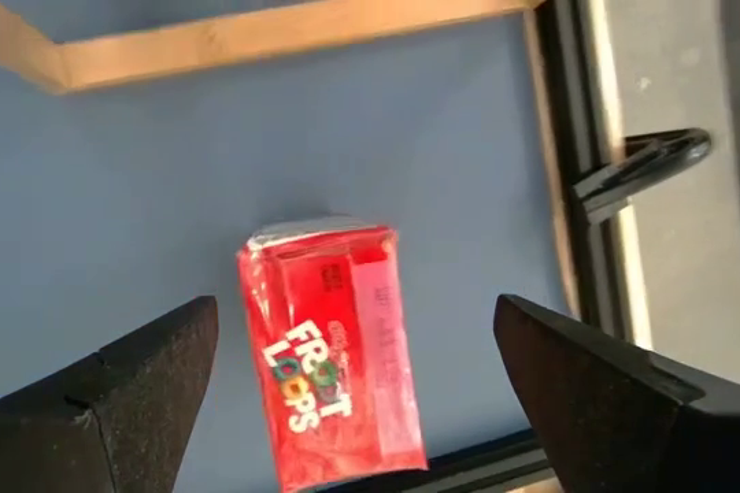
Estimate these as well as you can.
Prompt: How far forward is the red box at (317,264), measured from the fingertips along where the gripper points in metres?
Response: About 0.015 metres, forward only.

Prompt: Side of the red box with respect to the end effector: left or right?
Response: I'm going with left.

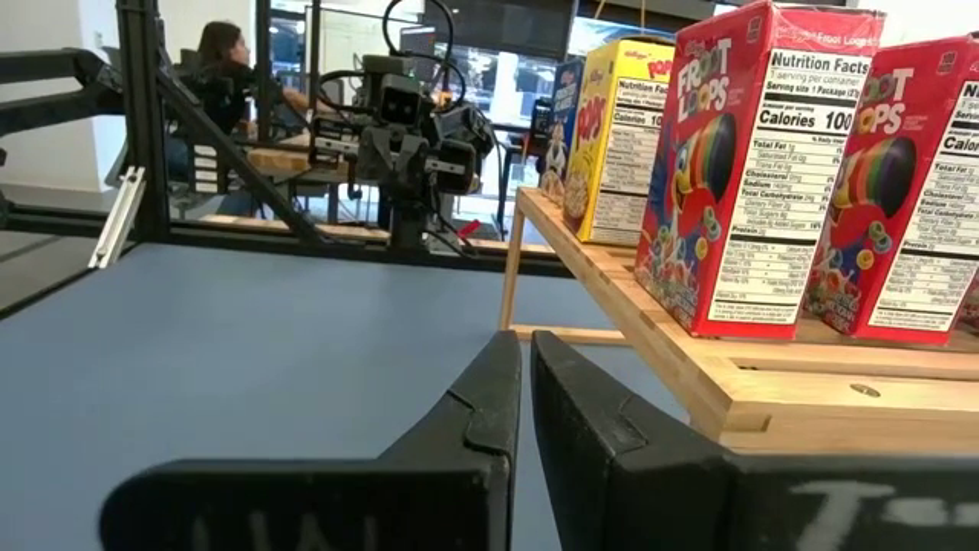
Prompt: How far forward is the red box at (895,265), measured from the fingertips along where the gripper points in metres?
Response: About 0.092 metres, forward only.

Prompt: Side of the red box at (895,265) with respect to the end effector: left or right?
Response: I'm going with right.

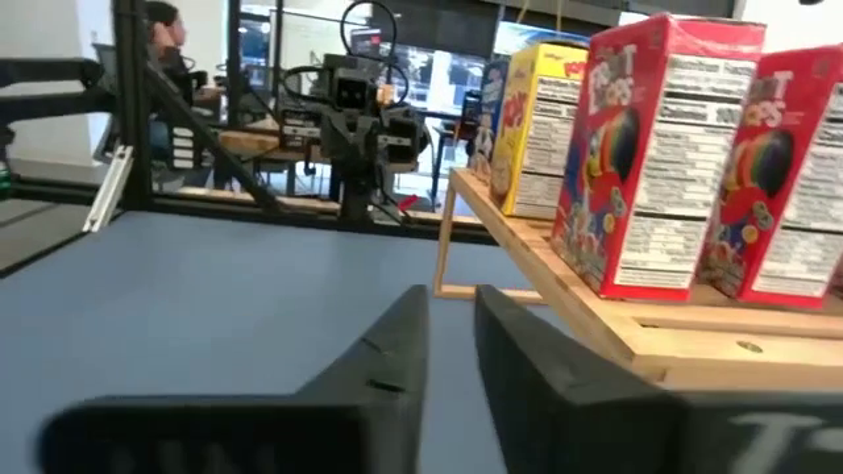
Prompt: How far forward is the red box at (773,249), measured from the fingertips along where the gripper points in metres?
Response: About 0.090 metres, forward only.

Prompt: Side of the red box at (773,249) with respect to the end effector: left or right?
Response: I'm going with right.

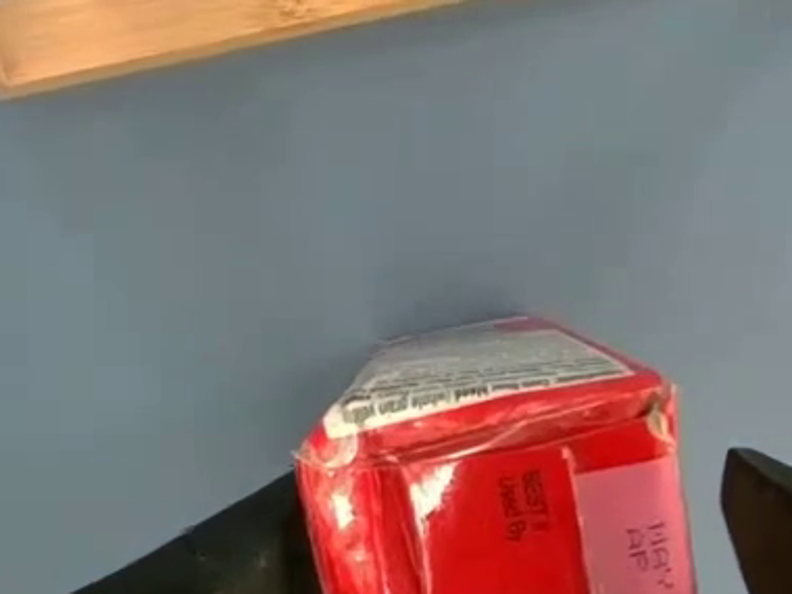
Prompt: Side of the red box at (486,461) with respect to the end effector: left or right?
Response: I'm going with left.

